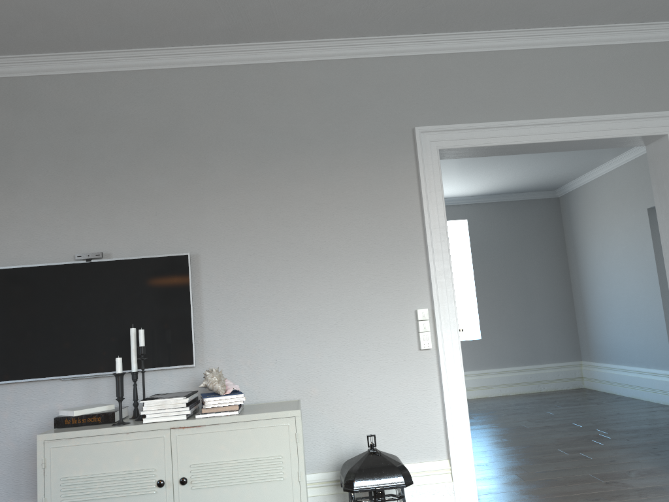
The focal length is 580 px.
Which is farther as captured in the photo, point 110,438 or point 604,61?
point 604,61

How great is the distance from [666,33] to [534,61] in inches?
32.7

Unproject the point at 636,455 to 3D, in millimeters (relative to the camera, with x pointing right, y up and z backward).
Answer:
(2187, -1510, -4194)

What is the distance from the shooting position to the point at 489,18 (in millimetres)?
3242

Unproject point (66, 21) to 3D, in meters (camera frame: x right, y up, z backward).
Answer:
(-1.35, 1.13, -2.91)

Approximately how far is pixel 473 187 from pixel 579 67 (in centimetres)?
411

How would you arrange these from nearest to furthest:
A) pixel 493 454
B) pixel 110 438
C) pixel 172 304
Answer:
pixel 110 438
pixel 172 304
pixel 493 454

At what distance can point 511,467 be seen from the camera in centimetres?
417

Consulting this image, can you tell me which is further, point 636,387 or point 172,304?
point 636,387

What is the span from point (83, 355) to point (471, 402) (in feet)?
18.2

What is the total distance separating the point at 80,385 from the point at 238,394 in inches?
38.6

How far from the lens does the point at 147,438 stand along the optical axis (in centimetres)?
254

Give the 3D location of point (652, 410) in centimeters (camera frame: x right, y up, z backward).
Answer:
(322, -165, -586)

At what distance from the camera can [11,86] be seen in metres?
3.25

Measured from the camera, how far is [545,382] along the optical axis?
7.83 m

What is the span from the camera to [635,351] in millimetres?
6651

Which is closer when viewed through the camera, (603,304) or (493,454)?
(493,454)

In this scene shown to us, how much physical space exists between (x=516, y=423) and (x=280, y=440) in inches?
153

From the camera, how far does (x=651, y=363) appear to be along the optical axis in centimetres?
635

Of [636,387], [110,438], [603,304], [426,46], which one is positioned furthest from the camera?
[603,304]

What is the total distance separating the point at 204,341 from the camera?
3.12 meters

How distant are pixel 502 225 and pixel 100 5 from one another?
253 inches

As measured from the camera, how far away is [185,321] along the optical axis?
3.09 metres
